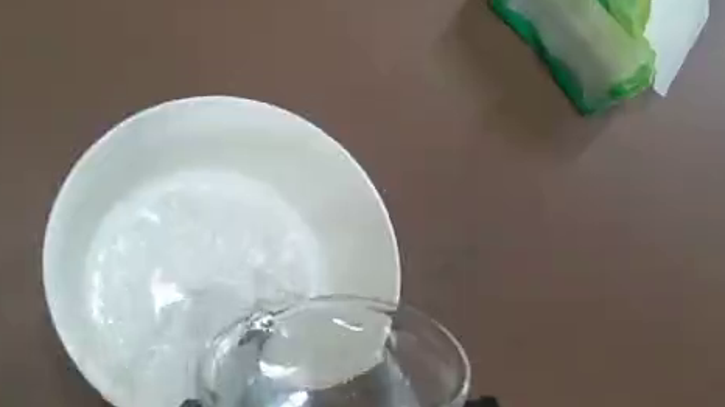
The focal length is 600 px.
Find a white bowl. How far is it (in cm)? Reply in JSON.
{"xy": [213, 208], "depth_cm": 23.8}
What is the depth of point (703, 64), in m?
0.451
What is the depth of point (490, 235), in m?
0.313
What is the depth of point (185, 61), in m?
0.263
